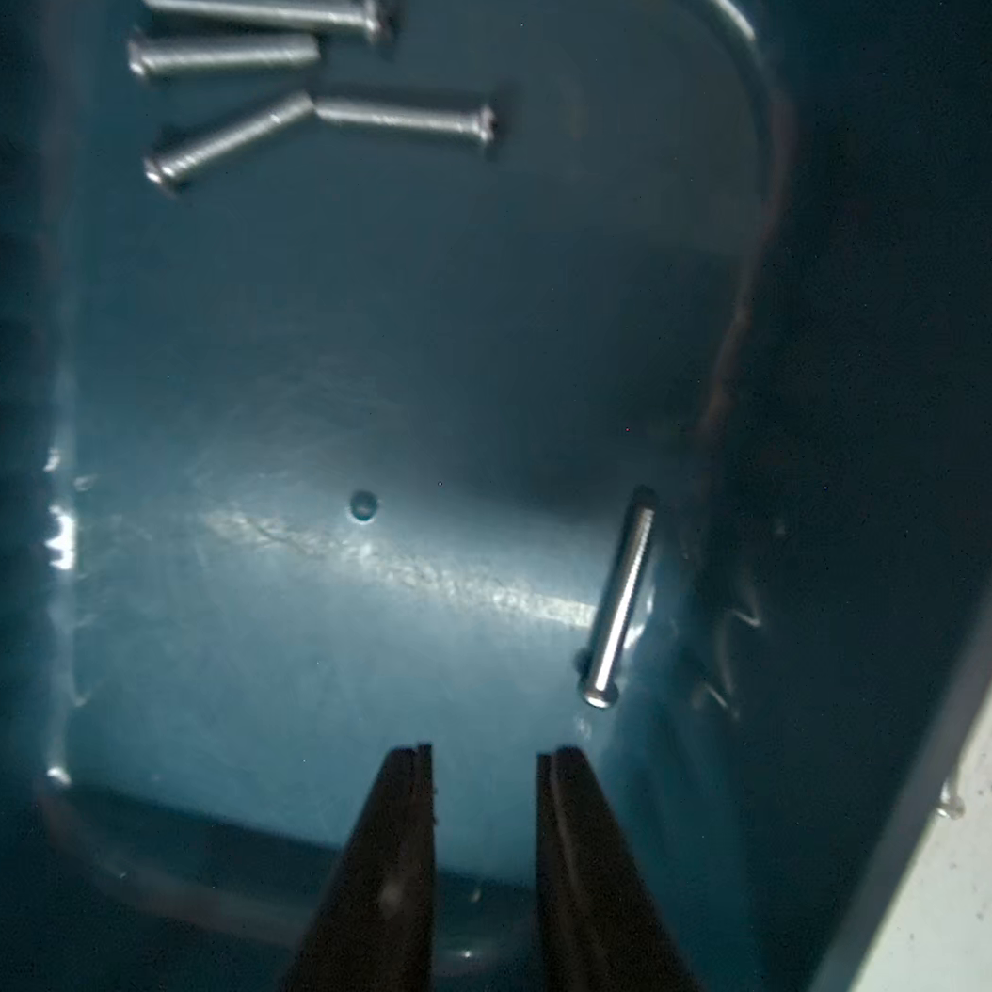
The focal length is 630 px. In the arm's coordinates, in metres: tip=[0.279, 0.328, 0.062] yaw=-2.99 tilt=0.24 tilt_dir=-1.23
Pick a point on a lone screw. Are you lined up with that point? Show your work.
Lone screw: at (619, 607)
Going straight down, the gripper lands at: (518, 614)
Gap right in the picture ≈ 0.023 m
Gap up in the picture ≈ 0.003 m
Picture right, in the arm's axes = (cos(yaw), sin(yaw)) = (cos(-2.99), sin(-2.99)) = (-0.989, -0.151)
Picture up, in the arm's axes = (-sin(yaw), cos(yaw)) = (0.151, -0.989)
Move = gap right × picture right + gap up × picture up = 0.023 × (-0.989, -0.151) + 0.003 × (0.151, -0.989) = (-0.022, -0.006) m
Goal = tip + move = (0.279, 0.328) + (-0.022, -0.006) = (0.257, 0.322) m
Distance to move = √((-0.022)² + (-0.006)²) = 0.023 m
Lined up (within 0.02 m)? 0.023 ≥ 0.02, so no
